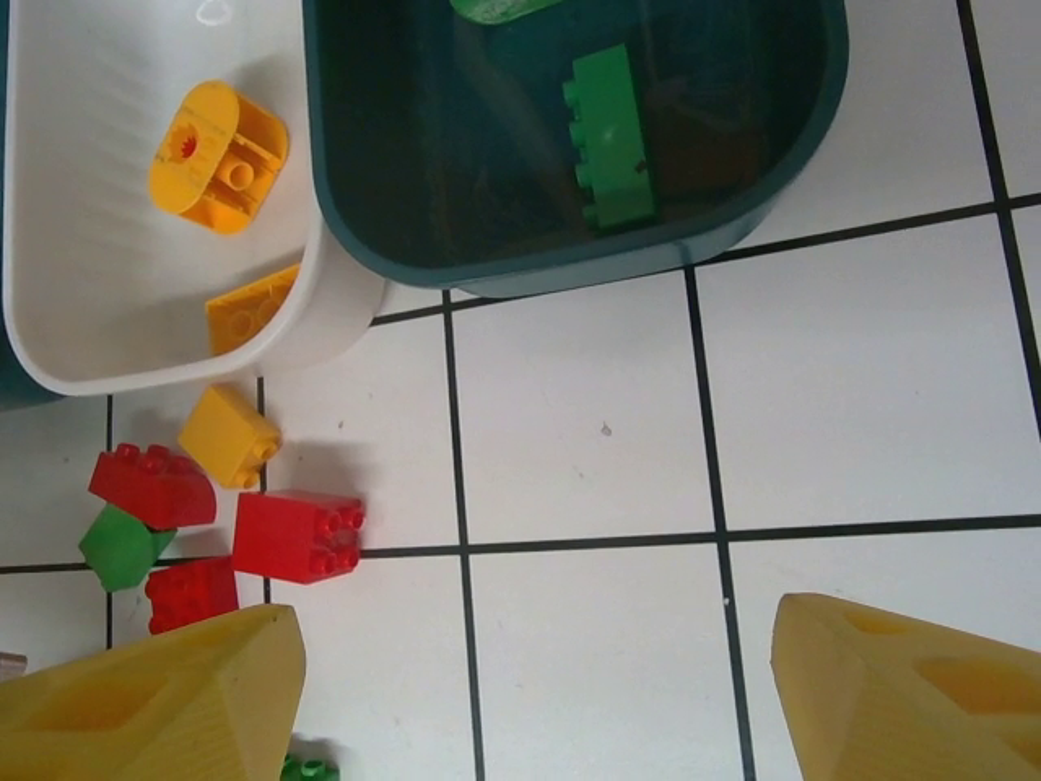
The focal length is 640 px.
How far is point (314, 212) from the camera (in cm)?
21.8
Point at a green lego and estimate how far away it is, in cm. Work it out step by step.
Position in the image: (602, 96)
Edges: (573, 143), (639, 131)
Apparent size = sqrt((639 - 573)**2 + (143 - 131)**2) = 67 px
Real size ~ 2.4 cm
Distance from the camera = focal length * real size / apparent size = 640 * 2.4 / 67 = 22.9 cm
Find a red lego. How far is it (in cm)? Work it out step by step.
Position in the image: (295, 536)
Edges: (236, 529), (359, 545)
Apparent size = sqrt((359 - 236)**2 + (545 - 529)**2) = 124 px
Real size ~ 4.9 cm
Distance from the camera = focal length * real size / apparent size = 640 * 4.9 / 124 = 25.3 cm
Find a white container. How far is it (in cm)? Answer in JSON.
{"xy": [109, 277], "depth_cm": 30.8}
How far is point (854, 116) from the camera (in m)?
0.223
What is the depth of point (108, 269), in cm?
30.8
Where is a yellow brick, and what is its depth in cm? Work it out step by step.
Position in the image: (225, 435)
Edges: (196, 407), (259, 466)
Apparent size = sqrt((259 - 196)**2 + (466 - 407)**2) = 86 px
Real size ~ 4.0 cm
Distance from the camera = focal length * real size / apparent size = 640 * 4.0 / 86 = 29.8 cm
